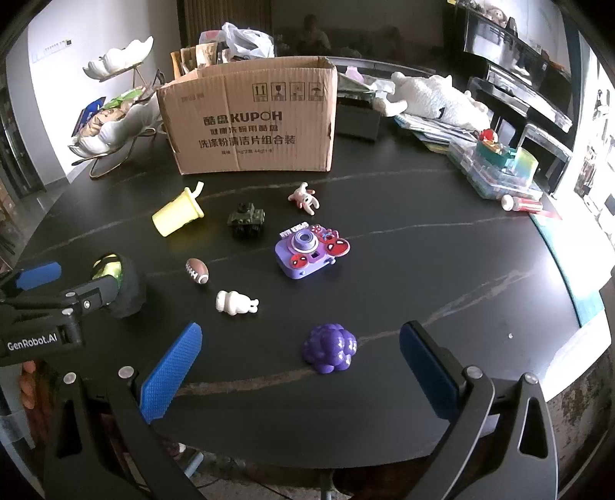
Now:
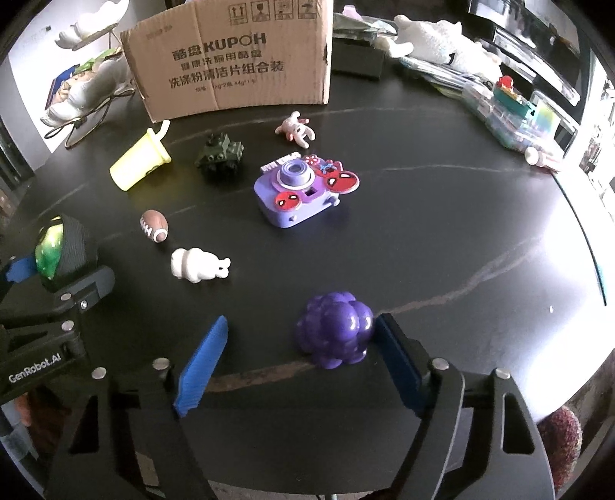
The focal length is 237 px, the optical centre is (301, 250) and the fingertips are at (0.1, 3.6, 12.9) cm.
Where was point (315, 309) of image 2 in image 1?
[316, 334]
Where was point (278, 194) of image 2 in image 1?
[292, 255]
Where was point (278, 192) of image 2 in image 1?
[293, 254]
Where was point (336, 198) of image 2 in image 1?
[333, 259]
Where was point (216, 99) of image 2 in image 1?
[239, 162]
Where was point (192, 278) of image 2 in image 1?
[231, 312]
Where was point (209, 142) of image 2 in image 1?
[240, 209]
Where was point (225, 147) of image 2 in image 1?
[252, 214]
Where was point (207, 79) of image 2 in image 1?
[232, 145]
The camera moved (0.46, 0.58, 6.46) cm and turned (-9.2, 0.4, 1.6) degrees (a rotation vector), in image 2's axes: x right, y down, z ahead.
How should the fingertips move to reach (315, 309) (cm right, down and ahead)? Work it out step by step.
Same point in image 1: (316, 334)
Lens distortion: too large to triangulate
Depth: about 10.6 cm
Right of the camera = (x - centre x) * depth / focal length = (315 - 301) * 10.6 / 237 = 0.6 cm
Down from the camera = (y - centre y) * depth / focal length = (309 - 250) * 10.6 / 237 = 2.6 cm
From the fingertips = (right, down, depth) - fingertips = (0.6, 2.6, 10.6) - (0.1, 3.6, 12.9) = (0.5, -1.0, -2.3) cm
Between the fingers? maybe
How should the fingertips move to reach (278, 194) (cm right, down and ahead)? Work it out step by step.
Same point in image 1: (292, 255)
Lens distortion: small
Corrected for the turn = (292, 255) rotated by (9.2, -0.4, -1.6) degrees = (290, 217)
Disparity in y = 217 - 194 = 23 px
Pixels from centre = 217 - 250 = -33 px
Depth = (focal length * move down - pixels from centre * move ahead) / disparity = (237 * 0.58 - (-33) * 6.46) / 23 = (137.46 - (-213.18)) / 23 = 350.64 / 23 = 15.2 cm
Right of the camera = (x - centre x) * depth / focal length = (278 - 301) * 15.2 / 237 = -1.5 cm
Down from the camera = (y - centre y) * depth / focal length = (194 - 250) * 15.2 / 237 = -3.6 cm
From the fingertips = (right, down, depth) - fingertips = (-1.5, -3.6, 15.2) - (0.1, 3.6, 12.9) = (-1.6, -7.2, 2.3) cm
Between the fingers? no
